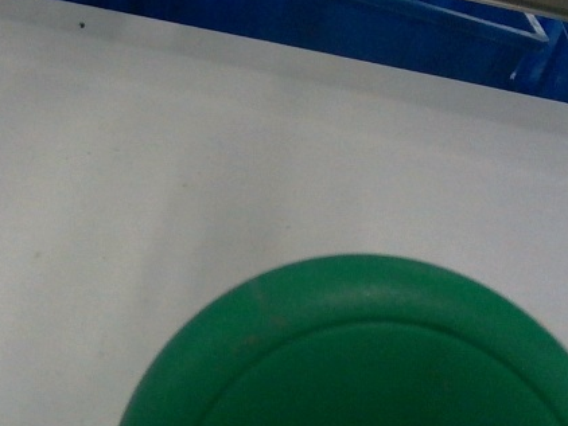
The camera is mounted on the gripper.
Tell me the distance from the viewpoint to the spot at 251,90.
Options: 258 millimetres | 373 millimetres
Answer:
373 millimetres
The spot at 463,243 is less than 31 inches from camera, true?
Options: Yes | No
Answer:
Yes
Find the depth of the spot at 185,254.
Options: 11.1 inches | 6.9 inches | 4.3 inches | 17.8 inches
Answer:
11.1 inches
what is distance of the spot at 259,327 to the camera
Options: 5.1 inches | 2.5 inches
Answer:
2.5 inches
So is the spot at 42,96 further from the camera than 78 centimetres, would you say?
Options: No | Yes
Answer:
No
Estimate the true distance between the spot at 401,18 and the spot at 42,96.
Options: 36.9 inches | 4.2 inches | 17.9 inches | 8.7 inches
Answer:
17.9 inches
